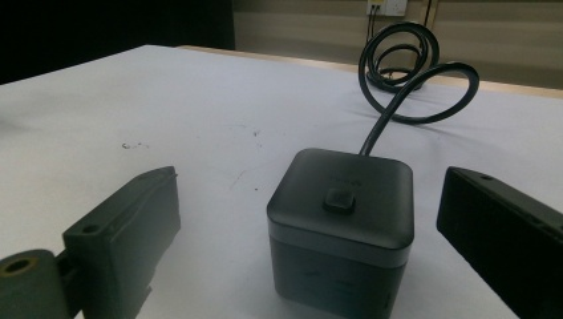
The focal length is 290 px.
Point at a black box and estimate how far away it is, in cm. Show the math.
Position in the image: (340, 219)
Edge pixels: (269, 223), (411, 244)
Span in the image = sqrt((411 - 269)**2 + (244 - 223)**2) = 144 px
Actual span ~ 5.5 cm
Depth = focal length * actual span / span in the image = 290 * 5.5 / 144 = 11.1 cm
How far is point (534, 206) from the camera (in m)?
0.068
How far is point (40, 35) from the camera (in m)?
0.796
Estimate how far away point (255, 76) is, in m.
0.437
